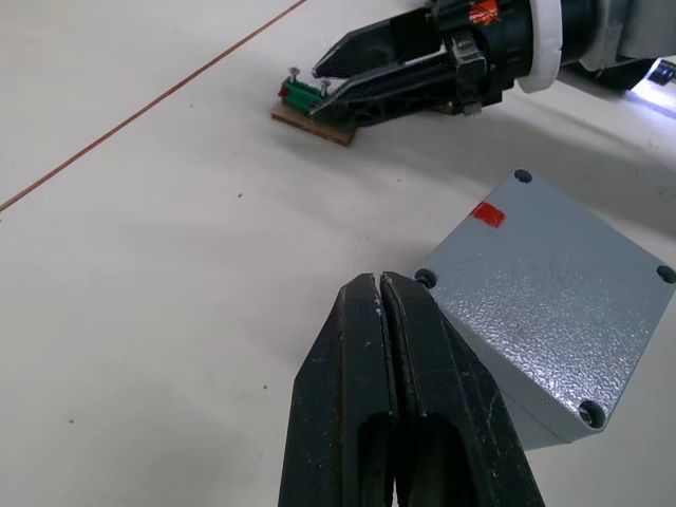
**Question:** how far apart the spot at (x=449, y=370) and the flat lid near (x=564, y=279)
(Unit: centimeters)
**Answer:** 10.0

**Question:** How far does the camera sit from the flat lid near (x=564, y=279) (centimeters)?
**Answer:** 14.2

**Question:** Tell me the distance from the viewpoint to the spot at (x=73, y=173). (Unit: centimeters)
**Answer:** 21.5

**Question:** Quick one: the spot at (x=557, y=133) or the spot at (x=571, y=322), which is farther out from the camera?
**Answer:** spot at (x=557, y=133)

**Question:** I want to know how far the spot at (x=279, y=214) is from the camera. (Unit: centimeters)
**Answer:** 21.3

**Question:** Is the spot at (x=464, y=21) more in the foreground than the spot at (x=449, y=370)? Return a boolean.
**Answer:** false

**Question:** What's the distance between the spot at (x=279, y=214) and the spot at (x=557, y=133) (centimeters)?
**Answer:** 19.5

